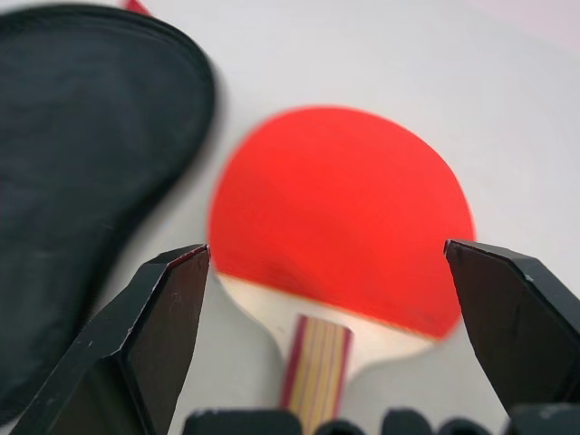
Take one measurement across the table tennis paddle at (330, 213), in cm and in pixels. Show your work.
Actual size ≈ 15.1 cm
Edges: (282, 114), (401, 357)
Apparent size = √((401 − 282)² + (357 − 114)²) = 271 px
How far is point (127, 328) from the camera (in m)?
0.061
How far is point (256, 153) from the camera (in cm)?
20.4
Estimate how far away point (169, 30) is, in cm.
25.4
